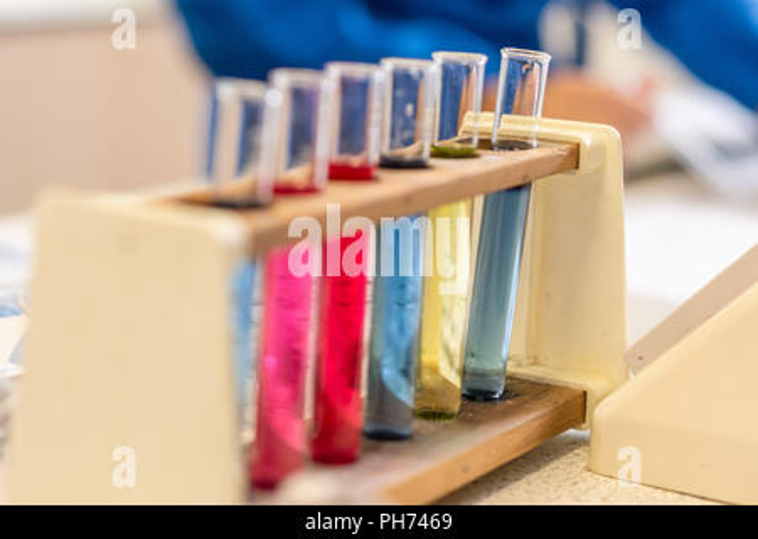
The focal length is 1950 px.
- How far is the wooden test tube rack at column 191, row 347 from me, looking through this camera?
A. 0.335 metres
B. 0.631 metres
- B
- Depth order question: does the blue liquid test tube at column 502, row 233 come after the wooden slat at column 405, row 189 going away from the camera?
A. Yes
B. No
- A
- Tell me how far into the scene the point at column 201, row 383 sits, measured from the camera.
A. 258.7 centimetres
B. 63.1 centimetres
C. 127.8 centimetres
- B
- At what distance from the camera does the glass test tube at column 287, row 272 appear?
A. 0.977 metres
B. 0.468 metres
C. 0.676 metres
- C
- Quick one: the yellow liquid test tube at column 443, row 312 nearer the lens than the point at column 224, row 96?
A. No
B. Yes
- A
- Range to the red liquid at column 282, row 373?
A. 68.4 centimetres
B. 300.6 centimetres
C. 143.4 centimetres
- A
